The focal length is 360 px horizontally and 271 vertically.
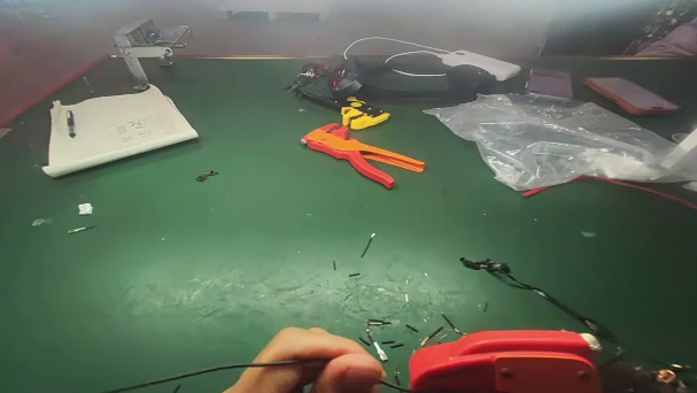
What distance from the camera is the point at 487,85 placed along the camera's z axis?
619mm

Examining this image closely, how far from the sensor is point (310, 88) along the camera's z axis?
66.0 cm

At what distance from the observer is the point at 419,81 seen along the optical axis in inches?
25.48

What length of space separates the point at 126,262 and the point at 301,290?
179 mm

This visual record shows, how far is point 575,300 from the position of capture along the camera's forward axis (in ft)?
1.128

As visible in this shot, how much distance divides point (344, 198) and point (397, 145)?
14.4cm

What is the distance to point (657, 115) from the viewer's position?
0.628m

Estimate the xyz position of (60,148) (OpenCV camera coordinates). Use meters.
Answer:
(-0.403, -0.090, 0.488)

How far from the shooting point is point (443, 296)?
346 mm

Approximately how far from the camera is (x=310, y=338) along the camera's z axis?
15.6 centimetres

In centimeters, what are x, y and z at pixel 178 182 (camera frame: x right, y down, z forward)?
(-21.6, -2.6, 45.6)

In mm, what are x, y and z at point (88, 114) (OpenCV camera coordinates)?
(-438, -185, 580)

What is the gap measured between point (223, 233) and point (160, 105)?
1.213 ft

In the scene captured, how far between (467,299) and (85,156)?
20.05 inches

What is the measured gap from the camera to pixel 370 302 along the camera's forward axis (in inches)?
13.39

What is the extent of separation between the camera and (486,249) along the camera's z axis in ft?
1.259
